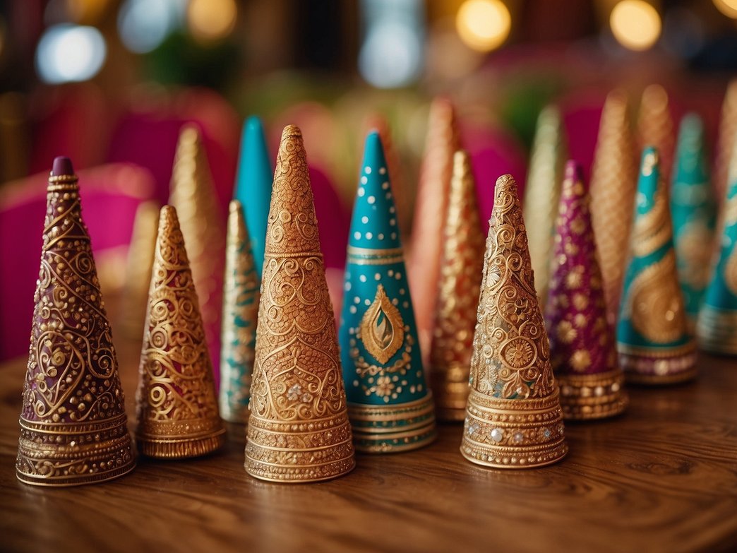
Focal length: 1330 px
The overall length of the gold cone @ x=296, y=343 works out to 15.2 cm.
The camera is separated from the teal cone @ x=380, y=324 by 60.5 cm.
